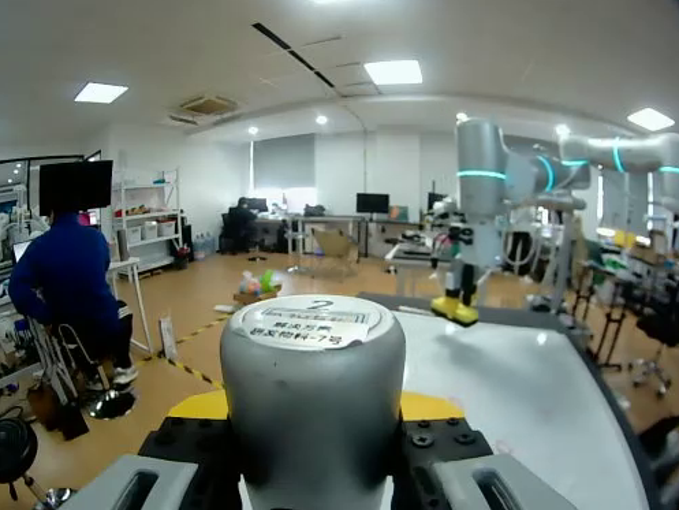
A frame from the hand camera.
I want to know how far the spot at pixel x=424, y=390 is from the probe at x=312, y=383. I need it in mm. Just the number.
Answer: 446
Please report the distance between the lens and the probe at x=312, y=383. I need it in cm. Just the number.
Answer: 6
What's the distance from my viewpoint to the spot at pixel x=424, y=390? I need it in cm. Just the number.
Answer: 43
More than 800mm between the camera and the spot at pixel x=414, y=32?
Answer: Yes.
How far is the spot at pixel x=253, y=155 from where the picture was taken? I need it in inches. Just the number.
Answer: 226
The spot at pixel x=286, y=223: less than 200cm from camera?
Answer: No.
